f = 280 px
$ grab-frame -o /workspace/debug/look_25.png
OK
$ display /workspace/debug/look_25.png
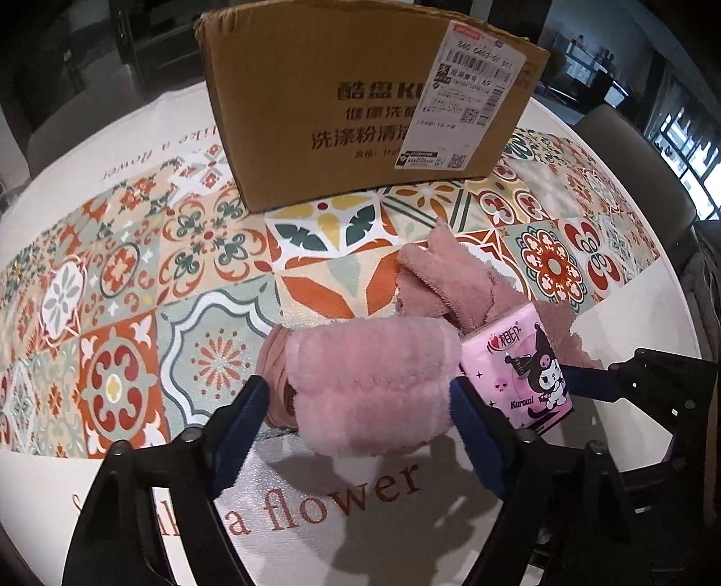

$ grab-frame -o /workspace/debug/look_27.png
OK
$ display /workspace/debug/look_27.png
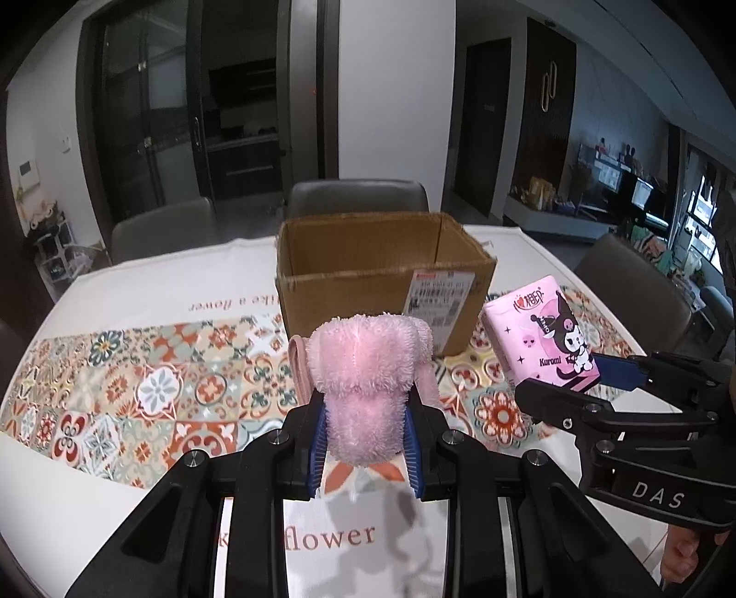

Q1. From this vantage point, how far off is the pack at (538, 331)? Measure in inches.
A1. 5.1 inches

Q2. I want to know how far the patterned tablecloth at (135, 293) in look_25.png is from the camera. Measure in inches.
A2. 6.2 inches

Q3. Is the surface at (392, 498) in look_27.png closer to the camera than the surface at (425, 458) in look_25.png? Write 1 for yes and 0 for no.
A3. 0

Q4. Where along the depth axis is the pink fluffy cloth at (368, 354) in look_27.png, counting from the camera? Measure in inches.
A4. 4.2 inches

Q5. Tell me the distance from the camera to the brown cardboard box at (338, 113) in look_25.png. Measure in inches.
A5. 5.3 inches

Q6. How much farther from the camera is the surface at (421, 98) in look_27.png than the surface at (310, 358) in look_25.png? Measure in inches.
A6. 39.2 inches

